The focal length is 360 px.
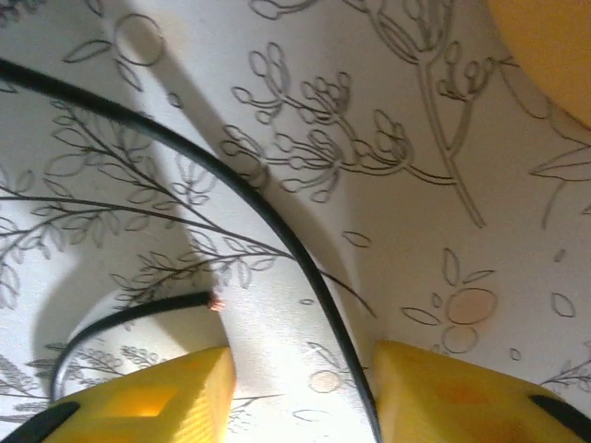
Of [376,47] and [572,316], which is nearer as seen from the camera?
[376,47]

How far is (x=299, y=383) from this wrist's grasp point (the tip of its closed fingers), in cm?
0.8

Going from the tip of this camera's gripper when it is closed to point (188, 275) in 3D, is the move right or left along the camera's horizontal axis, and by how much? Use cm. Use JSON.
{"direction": "left", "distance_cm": 2.6}

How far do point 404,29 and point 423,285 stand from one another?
0.184 feet

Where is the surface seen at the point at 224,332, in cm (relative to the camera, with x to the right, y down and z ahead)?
(-1.8, 2.8, 8.9)

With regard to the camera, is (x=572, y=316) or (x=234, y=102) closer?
(x=234, y=102)

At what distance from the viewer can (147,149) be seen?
7.3 centimetres

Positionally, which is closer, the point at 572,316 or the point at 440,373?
the point at 440,373

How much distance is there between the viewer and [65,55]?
0.066 metres

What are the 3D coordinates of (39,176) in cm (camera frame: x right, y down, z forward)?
(-5.3, -0.9, 7.3)

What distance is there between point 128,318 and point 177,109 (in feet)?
0.167

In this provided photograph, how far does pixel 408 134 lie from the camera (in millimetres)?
74

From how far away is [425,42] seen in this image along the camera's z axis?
6.8cm

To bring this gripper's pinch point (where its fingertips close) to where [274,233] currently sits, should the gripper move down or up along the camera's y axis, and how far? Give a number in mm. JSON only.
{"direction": "up", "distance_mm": 33}

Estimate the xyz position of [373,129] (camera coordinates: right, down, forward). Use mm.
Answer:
(15, -19, 73)

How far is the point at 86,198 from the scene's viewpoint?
75 mm

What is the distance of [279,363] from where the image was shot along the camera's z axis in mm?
93

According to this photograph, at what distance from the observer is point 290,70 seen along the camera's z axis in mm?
69

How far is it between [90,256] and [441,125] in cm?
8.1

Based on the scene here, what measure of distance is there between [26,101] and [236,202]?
0.145ft

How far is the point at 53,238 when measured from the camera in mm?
78

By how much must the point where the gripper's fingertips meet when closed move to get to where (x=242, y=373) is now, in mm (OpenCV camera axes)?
(-16, 4, 0)

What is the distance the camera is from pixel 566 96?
0.072 m

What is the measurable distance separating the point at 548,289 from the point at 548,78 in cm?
5.1

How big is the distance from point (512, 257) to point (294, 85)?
0.212 ft
